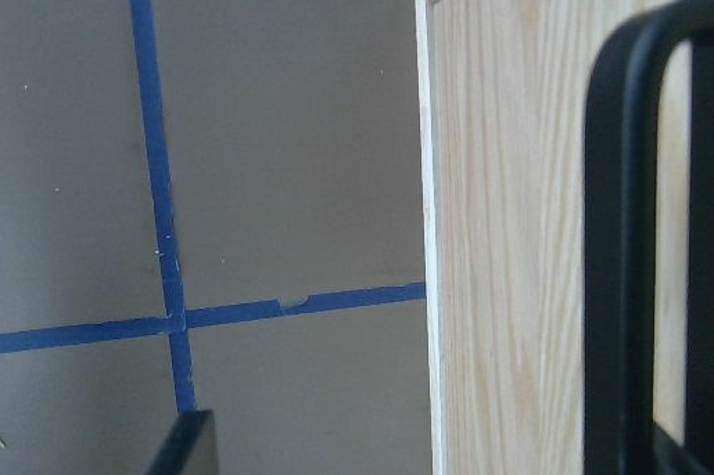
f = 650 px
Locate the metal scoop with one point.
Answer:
Not in view
Can you see the handle?
Answer:
Yes
